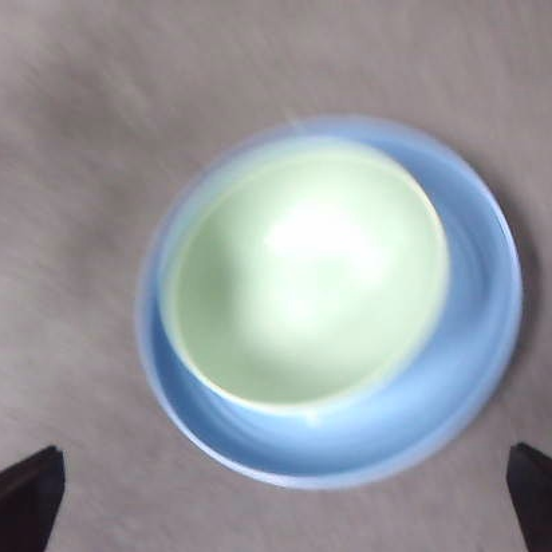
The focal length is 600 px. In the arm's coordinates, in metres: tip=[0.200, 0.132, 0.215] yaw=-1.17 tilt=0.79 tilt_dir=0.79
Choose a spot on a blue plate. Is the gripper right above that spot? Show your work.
Blue plate: at (357, 442)
Where the gripper would land: (425, 511)
Error right in the image ~ -0.032 m
Error up in the image ~ 0.033 m
Image right, in the arm's axes = (cos(yaw), sin(yaw)) = (cos(-1.17), sin(-1.17)) = (0.390, -0.921)
Image up, in the arm's axes = (-sin(yaw), cos(yaw)) = (0.921, 0.390)
Move = error right * image right + error up * image up = -0.032 * (0.390, -0.921) + 0.033 * (0.921, 0.390) = (0.018, 0.042) m
Goal = tip + move = (0.200, 0.132) + (0.018, 0.042) = (0.218, 0.174) m
Length of the move = sqrt(0.018**2 + 0.042**2) = 0.046 m
Lined up (within 0.02 m)? 0.046 >= 0.02, so no
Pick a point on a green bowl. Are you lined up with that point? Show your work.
Green bowl: at (306, 271)
Where the gripper would land: (425, 511)
Error right in the image ~ -0.056 m
Error up in the image ~ 0.130 m
Image right, in the arm's axes = (cos(yaw), sin(yaw)) = (cos(-1.17), sin(-1.17)) = (0.390, -0.921)
Image up, in the arm's axes = (-sin(yaw), cos(yaw)) = (0.921, 0.390)
Move = error right * image right + error up * image up = -0.056 * (0.390, -0.921) + 0.130 * (0.921, 0.390) = (0.098, 0.102) m
Goal = tip + move = (0.200, 0.132) + (0.098, 0.102) = (0.298, 0.234) m
Length of the move = sqrt(0.098**2 + 0.102**2) = 0.141 m
Lined up (within 0.02 m)? 0.141 >= 0.02, so no
